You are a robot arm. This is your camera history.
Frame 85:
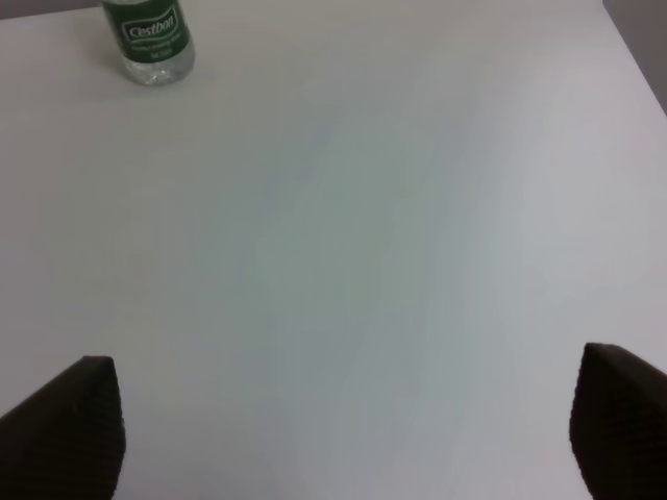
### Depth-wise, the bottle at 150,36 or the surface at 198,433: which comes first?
the surface at 198,433

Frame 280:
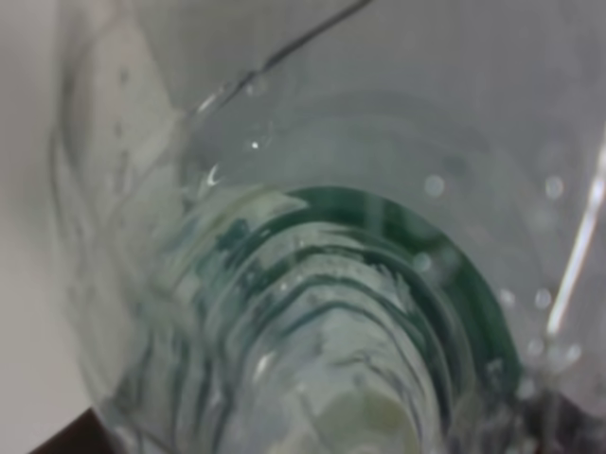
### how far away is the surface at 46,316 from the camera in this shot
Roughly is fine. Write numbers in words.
two hundred ninety-nine millimetres

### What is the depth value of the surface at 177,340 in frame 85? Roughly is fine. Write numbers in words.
three hundred sixty millimetres

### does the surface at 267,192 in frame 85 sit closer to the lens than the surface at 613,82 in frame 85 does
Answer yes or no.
yes

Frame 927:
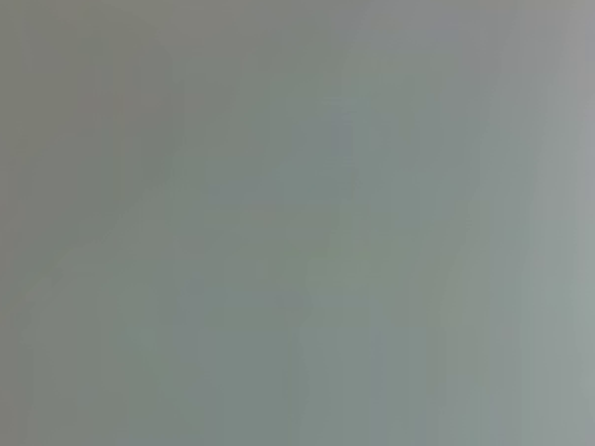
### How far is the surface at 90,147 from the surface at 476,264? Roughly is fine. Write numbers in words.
one hundred forty-five millimetres

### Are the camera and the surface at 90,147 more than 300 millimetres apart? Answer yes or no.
yes

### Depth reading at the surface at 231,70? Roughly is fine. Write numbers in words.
four hundred sixty-seven millimetres

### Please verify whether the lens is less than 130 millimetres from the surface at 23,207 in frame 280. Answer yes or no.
no

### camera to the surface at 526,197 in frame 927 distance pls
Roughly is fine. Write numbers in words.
four hundred twenty-five millimetres

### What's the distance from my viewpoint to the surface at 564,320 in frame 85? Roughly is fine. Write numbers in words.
three hundred sixty-two millimetres

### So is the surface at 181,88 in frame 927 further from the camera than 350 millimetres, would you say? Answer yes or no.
yes

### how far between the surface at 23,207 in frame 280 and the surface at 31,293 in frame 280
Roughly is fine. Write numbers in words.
forty-seven millimetres

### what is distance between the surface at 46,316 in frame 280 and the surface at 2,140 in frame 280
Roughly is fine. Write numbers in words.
ninety-seven millimetres

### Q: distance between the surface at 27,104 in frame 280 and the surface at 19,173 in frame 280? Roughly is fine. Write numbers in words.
forty-three millimetres

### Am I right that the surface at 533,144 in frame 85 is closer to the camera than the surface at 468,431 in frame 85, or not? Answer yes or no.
no

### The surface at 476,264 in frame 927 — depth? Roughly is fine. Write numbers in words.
four hundred five millimetres

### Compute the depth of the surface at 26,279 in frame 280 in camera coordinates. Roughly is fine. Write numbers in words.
two hundred ninety-eight millimetres

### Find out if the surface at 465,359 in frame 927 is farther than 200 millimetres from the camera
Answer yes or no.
yes

